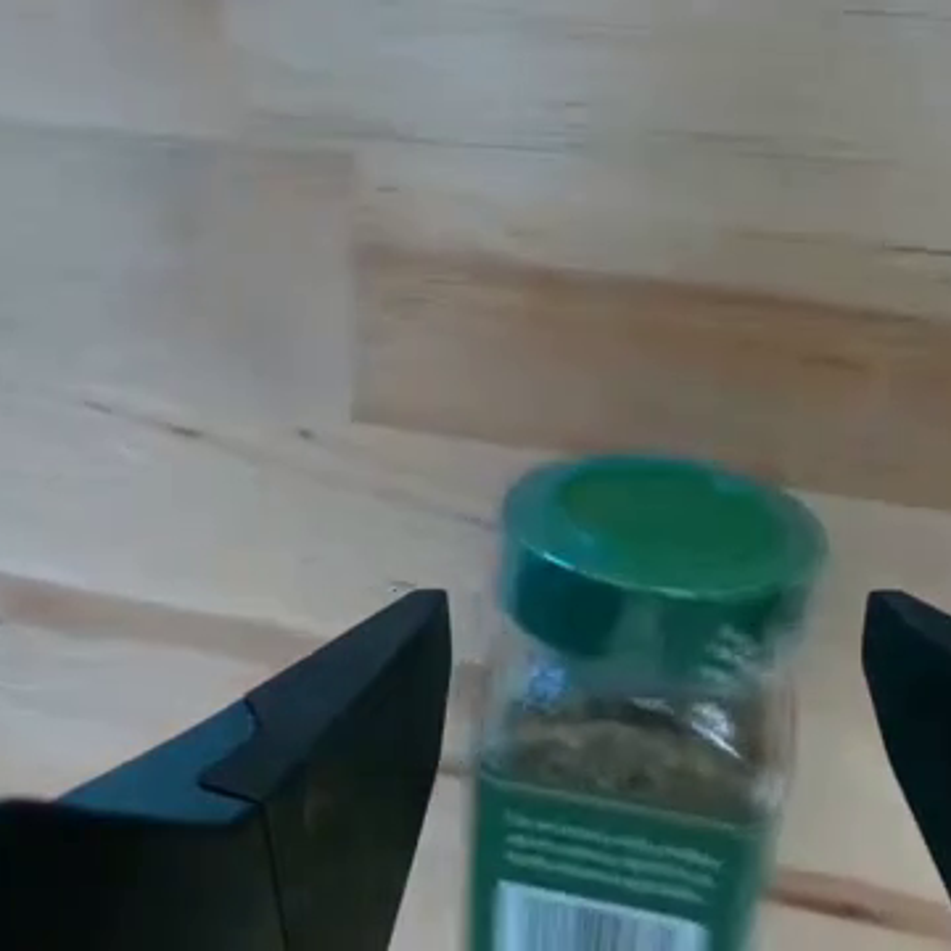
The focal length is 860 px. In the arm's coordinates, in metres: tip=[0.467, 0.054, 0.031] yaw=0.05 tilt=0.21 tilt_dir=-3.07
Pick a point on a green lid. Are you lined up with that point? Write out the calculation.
Green lid: pixel (661, 540)
Going straight down, the gripper lands at: (664, 623)
Gap right in the image ≈ -0.002 m
Gap up in the image ≈ 0.007 m
Image right, in the arm's axes = (cos(yaw), sin(yaw)) = (cos(0.05), sin(0.05)) = (0.999, 0.050)
Image up, in the arm's axes = (-sin(yaw), cos(yaw)) = (-0.050, 0.999)
Move = gap right × image right + gap up × image up = -0.002 × (0.999, 0.050) + 0.007 × (-0.050, 0.999) = (-0.002, 0.007) m
Goal = tip + move = (0.467, 0.054) + (-0.002, 0.007) = (0.465, 0.061) m
Length of the move = √((-0.002)² + 0.007²) = 0.007 m
Lined up (within 0.02 m)? 0.007 < 0.02, so yes
